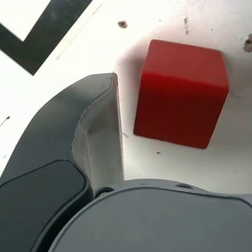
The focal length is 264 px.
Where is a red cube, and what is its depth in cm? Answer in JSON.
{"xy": [181, 92], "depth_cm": 11.5}
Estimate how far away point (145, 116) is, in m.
0.12
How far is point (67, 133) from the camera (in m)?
0.08
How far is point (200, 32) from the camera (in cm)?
14.3
